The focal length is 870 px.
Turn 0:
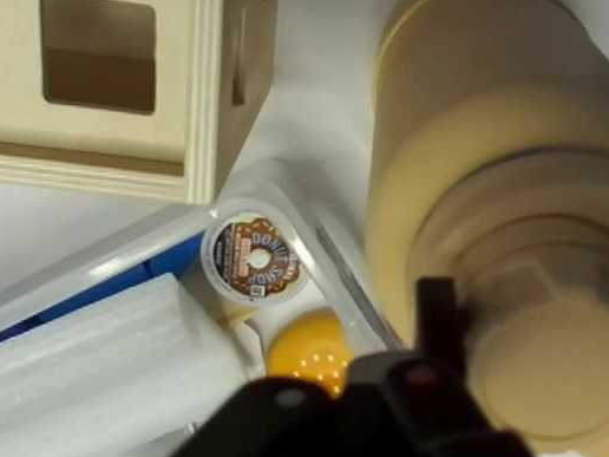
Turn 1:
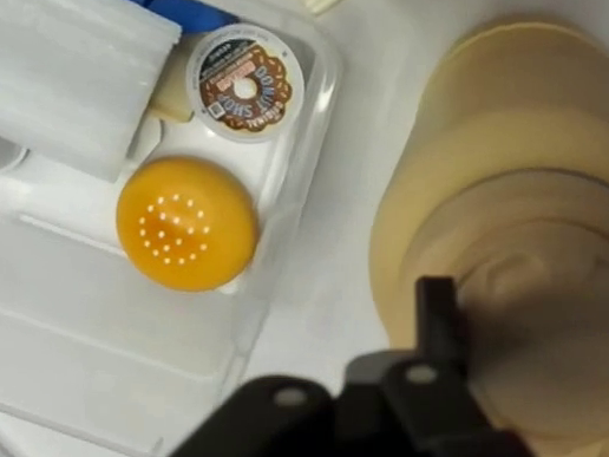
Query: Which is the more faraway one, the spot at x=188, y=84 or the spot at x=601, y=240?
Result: spot at x=188, y=84
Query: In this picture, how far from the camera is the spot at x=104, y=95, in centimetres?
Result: 36.2
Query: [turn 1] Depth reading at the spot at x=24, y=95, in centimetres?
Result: 39.4
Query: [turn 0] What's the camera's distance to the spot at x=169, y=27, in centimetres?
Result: 27.5
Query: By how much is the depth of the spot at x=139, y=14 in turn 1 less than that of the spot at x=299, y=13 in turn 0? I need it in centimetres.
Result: 6.9
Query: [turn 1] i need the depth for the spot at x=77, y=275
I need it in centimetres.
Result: 46.8
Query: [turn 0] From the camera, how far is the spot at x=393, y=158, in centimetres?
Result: 22.5
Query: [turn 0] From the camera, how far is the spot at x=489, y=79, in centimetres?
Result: 22.6
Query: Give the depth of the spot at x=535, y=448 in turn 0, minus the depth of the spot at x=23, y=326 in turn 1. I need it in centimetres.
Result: -26.6
